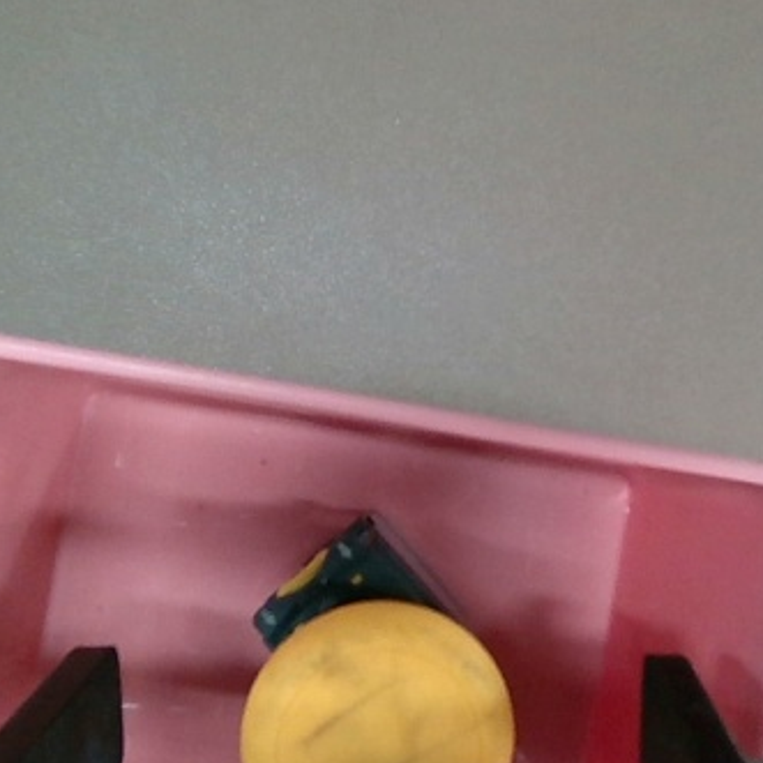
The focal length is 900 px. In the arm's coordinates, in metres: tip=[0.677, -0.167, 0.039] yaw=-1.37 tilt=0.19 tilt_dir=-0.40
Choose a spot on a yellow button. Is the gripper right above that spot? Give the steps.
Yellow button: at (379, 718)
Spot straight below the gripper: (389, 676)
Offset right in the image ≈ -0.003 m
Offset up in the image ≈ 0.007 m (as if seen from straight overhead; perspective puts the point's pixel below the landing spot)
Image right, in the arm's axes = (cos(yaw), sin(yaw)) = (cos(-1.37), sin(-1.37)) = (0.199, -0.980)
Image up, in the arm's axes = (-sin(yaw), cos(yaw)) = (0.980, 0.199)
Move = offset right · image right + offset up · image up = -0.003 · (0.199, -0.980) + 0.007 · (0.980, 0.199) = (0.006, 0.004) m
New position = tip + move = (0.677, -0.167) + (0.006, 0.004) = (0.683, -0.163) m
Distance to move = √(0.006² + 0.004²) = 0.007 m
Lined up (within 0.02 m)? 0.007 < 0.02, so yes
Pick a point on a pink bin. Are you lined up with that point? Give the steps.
Pink bin: at (65, 496)
Spot straight below the gripper: (389, 676)
Offset right in the image ≈ -0.068 m
Offset up in the image ≈ 0.030 m
Image right, in the arm's axes = (cos(yaw), sin(yaw)) = (cos(-1.37), sin(-1.37)) = (0.199, -0.980)
Image up, in the arm's axes = (-sin(yaw), cos(yaw)) = (0.980, 0.199)
Move = offset right · image right + offset up · image up = -0.068 · (0.199, -0.980) + 0.030 · (0.980, 0.199) = (0.016, 0.073) m
New position = tip + move = (0.677, -0.167) + (0.016, 0.073) = (0.693, -0.094) m
Distance to move = √(0.016² + 0.073²) = 0.075 m
Lined up (within 0.02 m)? 0.075 ≥ 0.02, so no
